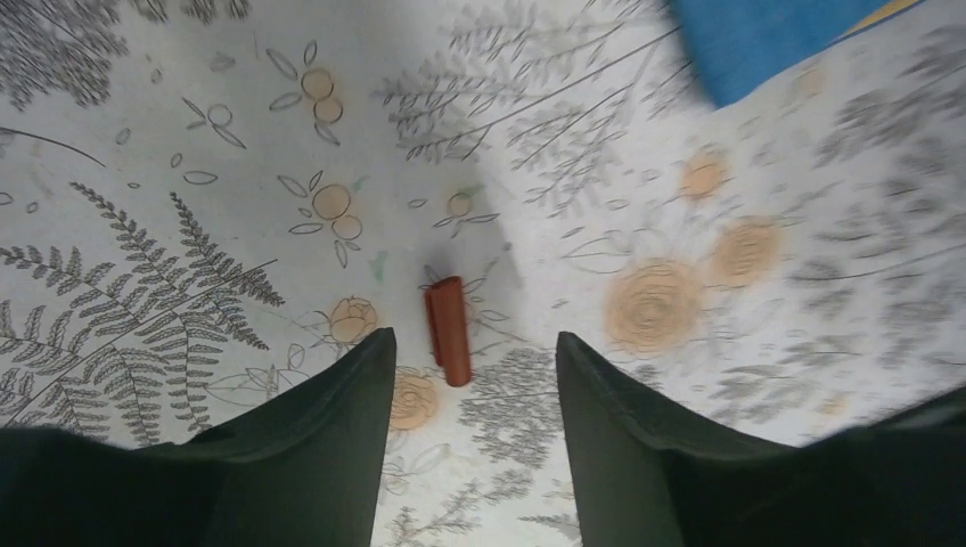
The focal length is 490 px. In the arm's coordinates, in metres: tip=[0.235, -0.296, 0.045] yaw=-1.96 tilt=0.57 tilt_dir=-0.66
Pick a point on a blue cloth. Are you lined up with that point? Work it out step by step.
Blue cloth: at (750, 37)
Where the gripper would land: (466, 307)
Error right in the picture ≈ 0.089 m
Error up in the picture ≈ 0.088 m
Picture right, in the arm's axes = (cos(yaw), sin(yaw)) = (cos(-1.96), sin(-1.96)) = (-0.379, -0.925)
Picture up, in the arm's axes = (-sin(yaw), cos(yaw)) = (0.925, -0.379)
Move = error right × picture right + error up × picture up = 0.089 × (-0.379, -0.925) + 0.088 × (0.925, -0.379) = (0.048, -0.116) m
Goal = tip + move = (0.235, -0.296) + (0.048, -0.116) = (0.283, -0.412) m
Distance to move = √(0.048² + (-0.116)²) = 0.126 m
Lined up (within 0.02 m)? 0.126 ≥ 0.02, so no
